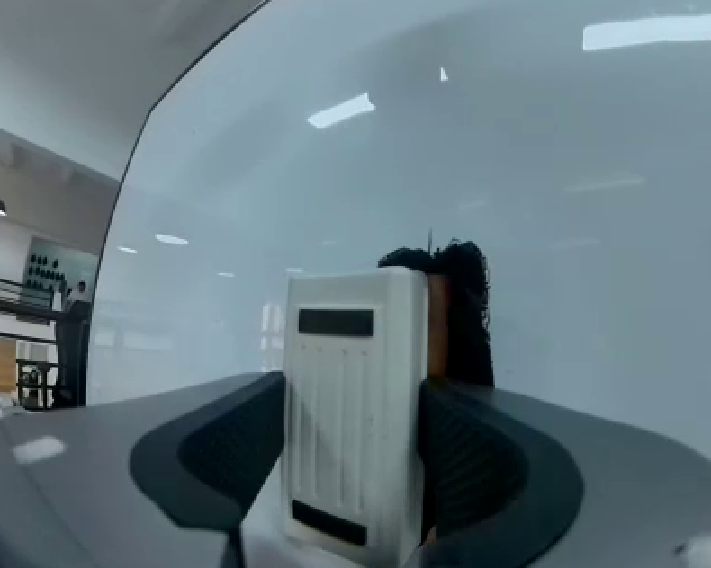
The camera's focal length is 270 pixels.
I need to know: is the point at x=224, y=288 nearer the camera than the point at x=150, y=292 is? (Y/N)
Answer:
Y.
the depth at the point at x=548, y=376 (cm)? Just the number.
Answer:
9.4
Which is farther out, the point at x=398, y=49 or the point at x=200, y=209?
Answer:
point at x=200, y=209
